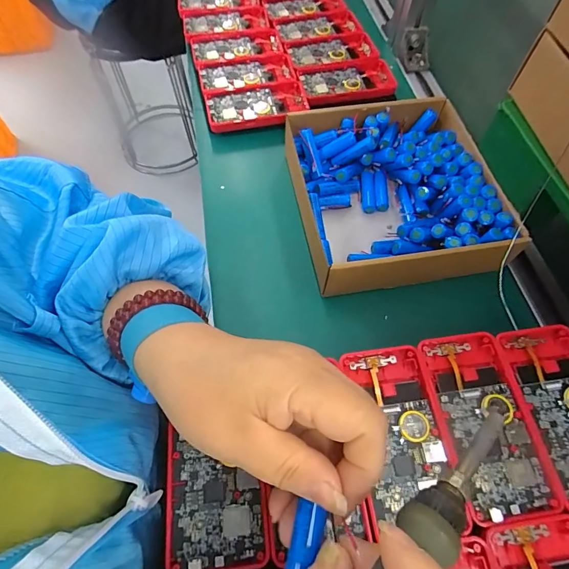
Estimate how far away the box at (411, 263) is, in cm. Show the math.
Edge pixels: (306, 244), (515, 209)
Actual size: about 22.2 cm
Size in the image = sqrt((515 - 306)^2 + (244 - 209)^2) = 212 px
Focal length: about 380 px
Distance = focal length * actual size / size in the image = 380 * 22.2 / 212 = 39.8 cm
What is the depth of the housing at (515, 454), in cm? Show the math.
Edge pixels: (457, 335), (521, 519)
Actual size: about 13.9 cm
Size in the image = sqrt((521 - 457)^2 + (519 - 335)^2) = 195 px
Distance = focal length * actual size / size in the image = 380 * 13.9 / 195 = 27.1 cm
